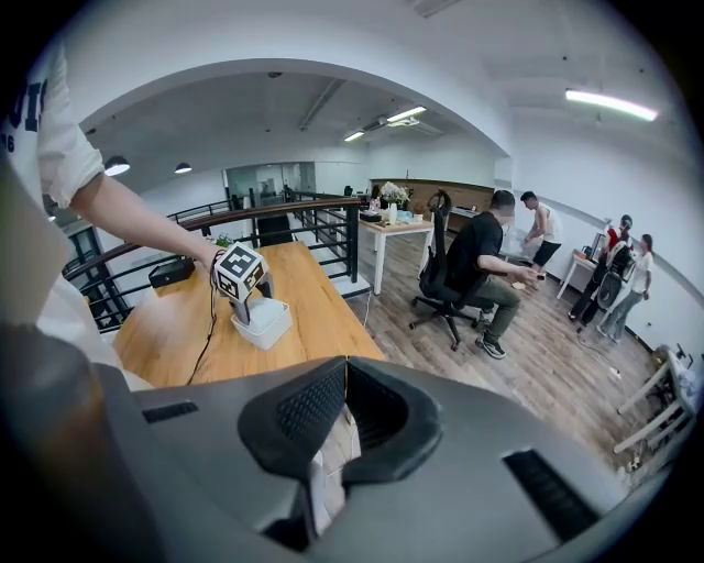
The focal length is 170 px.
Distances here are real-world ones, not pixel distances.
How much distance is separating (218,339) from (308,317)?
284 mm

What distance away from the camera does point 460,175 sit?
334.1cm

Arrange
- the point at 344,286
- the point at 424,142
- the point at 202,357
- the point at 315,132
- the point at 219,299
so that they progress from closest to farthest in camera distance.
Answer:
the point at 202,357 → the point at 219,299 → the point at 344,286 → the point at 424,142 → the point at 315,132

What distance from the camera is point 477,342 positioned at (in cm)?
116.2

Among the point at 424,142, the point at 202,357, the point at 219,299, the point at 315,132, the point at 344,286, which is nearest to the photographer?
the point at 202,357

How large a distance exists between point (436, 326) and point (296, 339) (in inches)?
54.92

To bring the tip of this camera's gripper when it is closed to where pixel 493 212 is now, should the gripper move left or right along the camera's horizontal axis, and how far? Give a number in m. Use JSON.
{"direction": "right", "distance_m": 1.059}

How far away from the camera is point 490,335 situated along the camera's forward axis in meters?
1.085

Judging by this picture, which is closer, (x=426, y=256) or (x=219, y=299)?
(x=219, y=299)

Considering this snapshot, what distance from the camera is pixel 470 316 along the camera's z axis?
137.5 centimetres

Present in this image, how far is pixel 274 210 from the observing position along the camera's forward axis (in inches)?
46.12

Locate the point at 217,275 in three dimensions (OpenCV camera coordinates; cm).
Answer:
(-24.2, -0.4, 26.0)

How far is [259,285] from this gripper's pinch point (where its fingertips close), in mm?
348

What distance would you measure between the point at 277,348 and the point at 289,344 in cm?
3.3

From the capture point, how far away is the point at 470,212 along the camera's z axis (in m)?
3.378

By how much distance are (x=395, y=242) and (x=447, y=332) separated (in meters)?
2.425

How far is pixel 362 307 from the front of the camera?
1.653 metres

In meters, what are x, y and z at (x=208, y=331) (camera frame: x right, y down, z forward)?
(-0.440, 0.170, 0.417)

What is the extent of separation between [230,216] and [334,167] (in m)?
5.808

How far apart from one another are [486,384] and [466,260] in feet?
3.035

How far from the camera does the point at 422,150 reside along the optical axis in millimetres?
3925

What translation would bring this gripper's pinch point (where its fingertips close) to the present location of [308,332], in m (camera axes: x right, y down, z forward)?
(-0.105, 0.101, 0.339)

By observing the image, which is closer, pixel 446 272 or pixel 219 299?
pixel 219 299

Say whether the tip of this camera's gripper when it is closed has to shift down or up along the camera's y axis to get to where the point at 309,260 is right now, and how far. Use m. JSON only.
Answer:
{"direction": "up", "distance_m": 0.145}

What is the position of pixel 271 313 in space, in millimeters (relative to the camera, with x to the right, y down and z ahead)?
(-200, 94, 403)

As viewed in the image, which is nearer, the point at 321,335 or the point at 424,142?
the point at 321,335

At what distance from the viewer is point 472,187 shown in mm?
3213
